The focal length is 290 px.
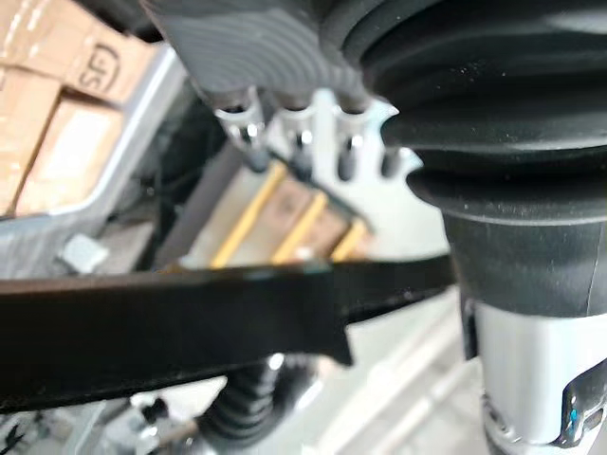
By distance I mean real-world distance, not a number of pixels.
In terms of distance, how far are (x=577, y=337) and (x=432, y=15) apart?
0.090 meters

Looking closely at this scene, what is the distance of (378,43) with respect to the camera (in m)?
0.061

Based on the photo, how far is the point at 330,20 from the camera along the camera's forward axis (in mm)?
65

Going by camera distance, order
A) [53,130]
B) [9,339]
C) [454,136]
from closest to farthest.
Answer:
[454,136], [9,339], [53,130]

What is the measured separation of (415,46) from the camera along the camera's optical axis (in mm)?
57

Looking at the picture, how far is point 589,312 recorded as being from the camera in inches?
2.95

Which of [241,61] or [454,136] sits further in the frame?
[241,61]

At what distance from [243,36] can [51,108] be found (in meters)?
0.513

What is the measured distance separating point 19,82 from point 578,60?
1.754ft

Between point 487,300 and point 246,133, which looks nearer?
point 487,300

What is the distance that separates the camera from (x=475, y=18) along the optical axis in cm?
4.7

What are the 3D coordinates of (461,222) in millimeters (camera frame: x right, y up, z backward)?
(41, 4, -80)

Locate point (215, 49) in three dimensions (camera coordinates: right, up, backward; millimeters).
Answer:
(-32, 60, -94)

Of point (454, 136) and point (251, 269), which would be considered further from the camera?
point (251, 269)

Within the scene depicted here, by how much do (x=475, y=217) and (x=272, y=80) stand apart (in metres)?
0.081

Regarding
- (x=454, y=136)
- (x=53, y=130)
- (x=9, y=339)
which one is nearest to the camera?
(x=454, y=136)

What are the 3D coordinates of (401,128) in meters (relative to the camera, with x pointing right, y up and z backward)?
(0.022, 0.026, -0.070)

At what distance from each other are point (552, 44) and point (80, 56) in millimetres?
572

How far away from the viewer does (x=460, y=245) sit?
8.8 centimetres

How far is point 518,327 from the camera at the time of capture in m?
0.089

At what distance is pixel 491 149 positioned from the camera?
0.056 metres

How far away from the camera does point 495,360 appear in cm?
10.1
